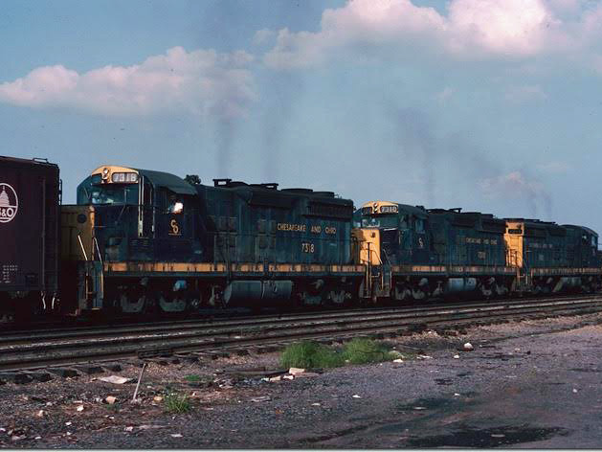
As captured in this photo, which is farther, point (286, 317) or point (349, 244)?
point (349, 244)

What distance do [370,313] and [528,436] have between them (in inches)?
721

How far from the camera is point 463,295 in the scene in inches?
1460

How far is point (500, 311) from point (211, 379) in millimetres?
17697

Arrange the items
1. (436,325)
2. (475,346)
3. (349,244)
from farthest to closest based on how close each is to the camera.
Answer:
(349,244), (436,325), (475,346)

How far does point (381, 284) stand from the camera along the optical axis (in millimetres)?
30402

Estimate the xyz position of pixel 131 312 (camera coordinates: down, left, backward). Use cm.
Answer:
(237, 464, -2184)

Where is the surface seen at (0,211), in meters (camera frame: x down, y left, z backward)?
(-0.33, 6.63, -17.62)

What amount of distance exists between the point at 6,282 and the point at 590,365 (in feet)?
39.8

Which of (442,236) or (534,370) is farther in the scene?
(442,236)

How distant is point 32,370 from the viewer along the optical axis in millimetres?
12638

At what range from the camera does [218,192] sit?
80.3ft

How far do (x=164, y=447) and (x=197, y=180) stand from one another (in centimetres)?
2059

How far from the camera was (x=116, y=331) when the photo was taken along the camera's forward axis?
60.3ft

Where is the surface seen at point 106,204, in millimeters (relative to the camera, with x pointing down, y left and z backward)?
(-572, 5165, -21207)

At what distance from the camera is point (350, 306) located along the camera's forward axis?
3093 cm

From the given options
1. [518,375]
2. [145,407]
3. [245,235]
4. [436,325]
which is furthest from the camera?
[245,235]

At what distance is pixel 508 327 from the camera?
867 inches

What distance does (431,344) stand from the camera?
17.9m

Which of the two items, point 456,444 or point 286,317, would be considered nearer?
point 456,444

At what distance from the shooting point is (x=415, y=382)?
11.9 metres

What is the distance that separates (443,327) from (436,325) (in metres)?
0.89

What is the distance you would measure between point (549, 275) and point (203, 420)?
35524 millimetres
